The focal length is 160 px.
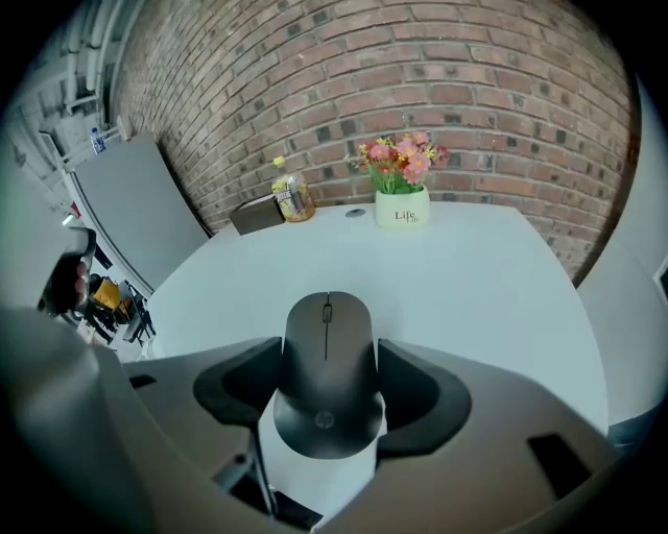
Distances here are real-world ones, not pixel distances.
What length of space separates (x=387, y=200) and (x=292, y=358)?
1.050ft

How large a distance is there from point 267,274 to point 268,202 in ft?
0.93

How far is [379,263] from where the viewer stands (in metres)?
0.27

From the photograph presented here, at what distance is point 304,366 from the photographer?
78 millimetres

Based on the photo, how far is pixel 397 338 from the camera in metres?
0.17

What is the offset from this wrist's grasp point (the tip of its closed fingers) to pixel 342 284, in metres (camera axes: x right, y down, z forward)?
(0.023, -0.019, 0.151)

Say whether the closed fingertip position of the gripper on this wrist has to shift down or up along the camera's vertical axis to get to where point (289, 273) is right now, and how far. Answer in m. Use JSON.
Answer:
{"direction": "up", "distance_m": 0.032}

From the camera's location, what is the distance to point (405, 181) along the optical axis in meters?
0.27

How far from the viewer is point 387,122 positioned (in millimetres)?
321

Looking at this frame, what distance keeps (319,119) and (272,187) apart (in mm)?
248

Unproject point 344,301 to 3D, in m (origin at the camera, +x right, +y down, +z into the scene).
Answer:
(0.008, 0.026, 0.104)

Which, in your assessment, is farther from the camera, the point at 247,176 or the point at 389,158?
the point at 247,176

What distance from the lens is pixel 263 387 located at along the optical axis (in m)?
0.07

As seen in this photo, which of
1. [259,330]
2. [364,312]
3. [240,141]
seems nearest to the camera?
[364,312]

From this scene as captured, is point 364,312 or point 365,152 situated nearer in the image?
point 364,312

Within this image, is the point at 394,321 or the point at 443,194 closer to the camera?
the point at 394,321

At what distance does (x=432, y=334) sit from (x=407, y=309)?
0.05 m

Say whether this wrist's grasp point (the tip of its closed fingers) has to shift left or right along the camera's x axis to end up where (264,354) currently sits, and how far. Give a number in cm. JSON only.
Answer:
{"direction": "left", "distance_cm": 2.9}

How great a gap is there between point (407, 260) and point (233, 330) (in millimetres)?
328

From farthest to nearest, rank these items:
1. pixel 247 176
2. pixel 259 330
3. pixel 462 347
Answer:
pixel 247 176 → pixel 259 330 → pixel 462 347

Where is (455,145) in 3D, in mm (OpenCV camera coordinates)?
(323, -311, 293)

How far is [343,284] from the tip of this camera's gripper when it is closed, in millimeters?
153

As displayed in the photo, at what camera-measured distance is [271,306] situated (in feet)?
0.84

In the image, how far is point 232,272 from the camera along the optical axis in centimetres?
37.8

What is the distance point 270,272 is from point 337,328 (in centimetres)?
27.6

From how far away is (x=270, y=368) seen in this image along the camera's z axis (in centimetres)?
7.7

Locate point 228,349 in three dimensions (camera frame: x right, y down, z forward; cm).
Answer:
(-5.1, 4.2, 6.3)
